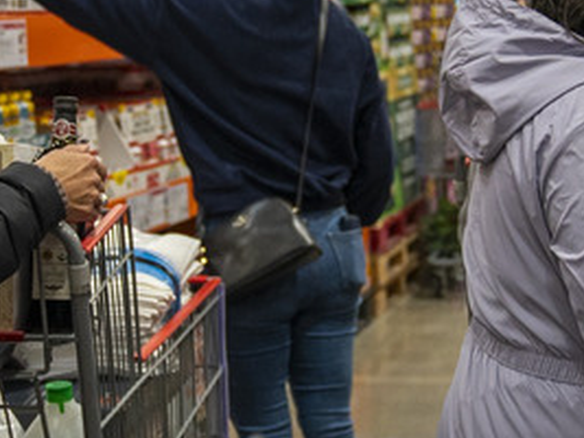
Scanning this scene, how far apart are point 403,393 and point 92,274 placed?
4271 mm

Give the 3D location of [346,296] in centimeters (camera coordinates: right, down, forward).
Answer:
(13, 19, 388)

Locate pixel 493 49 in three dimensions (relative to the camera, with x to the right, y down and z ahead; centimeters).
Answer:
(29, -25, 234)

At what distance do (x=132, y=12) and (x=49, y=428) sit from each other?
140 cm

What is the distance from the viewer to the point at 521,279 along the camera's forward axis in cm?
235

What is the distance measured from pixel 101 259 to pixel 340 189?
4.64 feet

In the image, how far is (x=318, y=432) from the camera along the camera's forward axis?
399cm

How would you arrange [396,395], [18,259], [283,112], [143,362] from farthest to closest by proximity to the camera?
[396,395], [283,112], [143,362], [18,259]

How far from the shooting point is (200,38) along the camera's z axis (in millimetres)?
3645

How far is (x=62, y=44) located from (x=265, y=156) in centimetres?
151

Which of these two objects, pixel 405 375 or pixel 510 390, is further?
pixel 405 375

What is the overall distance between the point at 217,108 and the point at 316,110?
236 mm

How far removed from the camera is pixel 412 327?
8.14 metres

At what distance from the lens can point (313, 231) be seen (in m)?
3.78

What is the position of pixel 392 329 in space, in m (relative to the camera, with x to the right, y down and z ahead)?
(0.51, 0.56, 8.09)

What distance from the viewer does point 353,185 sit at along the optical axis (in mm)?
4026

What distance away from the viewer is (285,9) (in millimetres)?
3697

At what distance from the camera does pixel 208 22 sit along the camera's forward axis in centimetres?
363

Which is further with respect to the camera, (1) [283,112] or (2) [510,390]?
(1) [283,112]

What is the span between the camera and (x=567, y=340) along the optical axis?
2332mm

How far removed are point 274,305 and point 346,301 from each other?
21 centimetres

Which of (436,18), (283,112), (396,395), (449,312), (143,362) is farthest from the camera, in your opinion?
(436,18)
